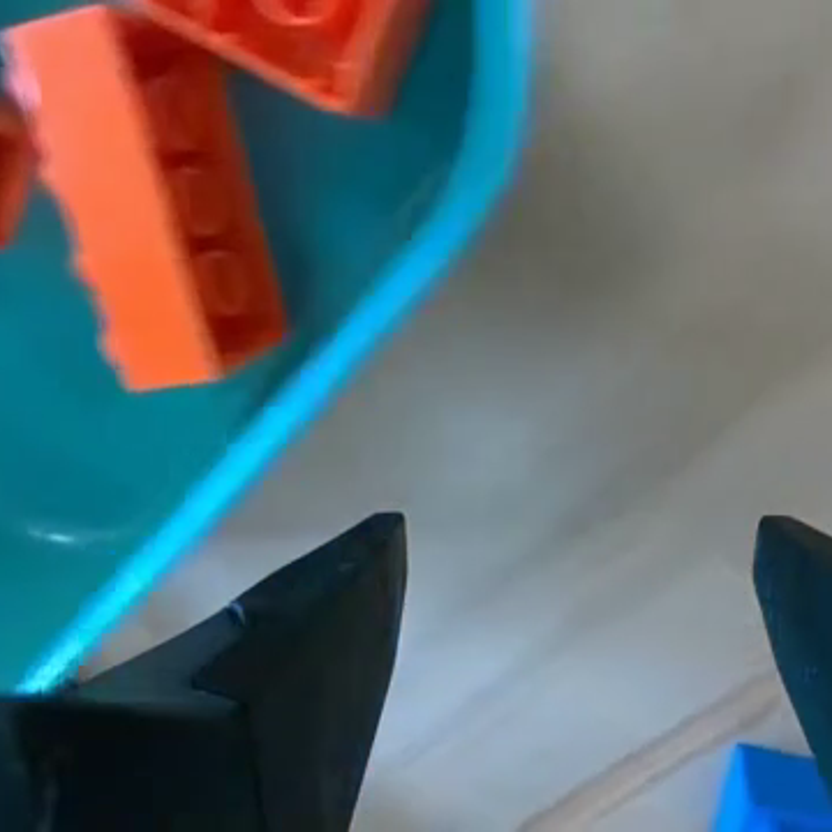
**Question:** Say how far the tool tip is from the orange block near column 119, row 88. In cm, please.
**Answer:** Measured at the fingertips, my distance to the orange block near column 119, row 88 is 11.4 cm.

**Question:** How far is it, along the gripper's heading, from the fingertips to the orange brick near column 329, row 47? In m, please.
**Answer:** The fingertips would draw level with the orange brick near column 329, row 47 after a forward move of 0.050 m.

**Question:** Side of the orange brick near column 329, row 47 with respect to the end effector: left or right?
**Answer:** Horizontally, the orange brick near column 329, row 47 is offset from the gripper to the left.

